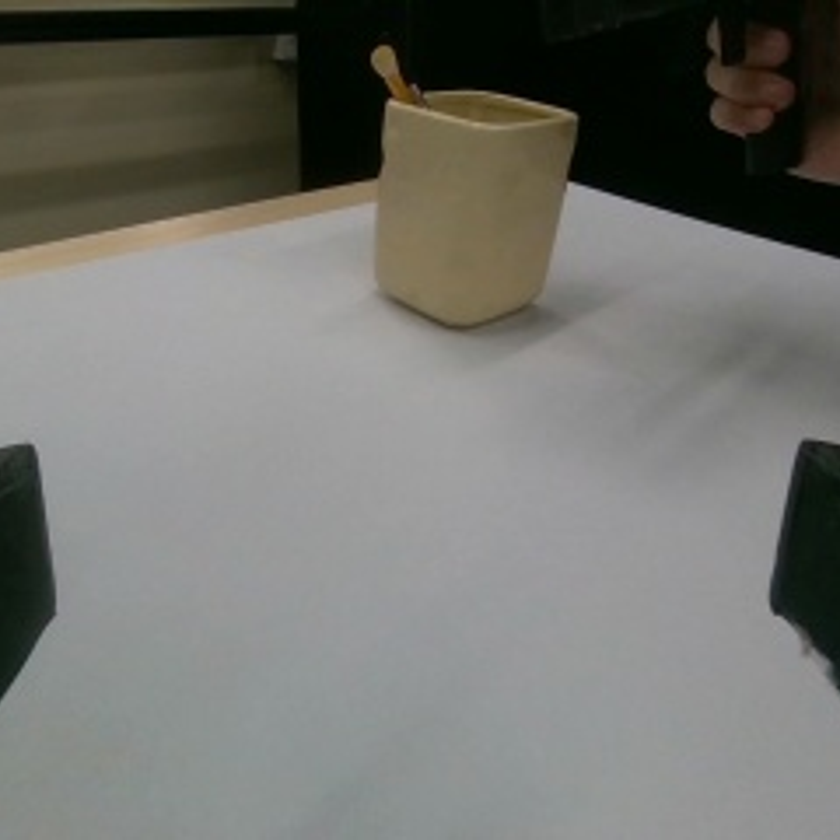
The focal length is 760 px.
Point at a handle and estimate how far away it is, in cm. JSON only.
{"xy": [771, 148], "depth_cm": 37.4}
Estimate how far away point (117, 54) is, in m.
1.505
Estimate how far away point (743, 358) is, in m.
0.413
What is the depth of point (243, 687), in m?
0.215
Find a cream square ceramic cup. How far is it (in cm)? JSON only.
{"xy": [477, 148], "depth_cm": 36.5}
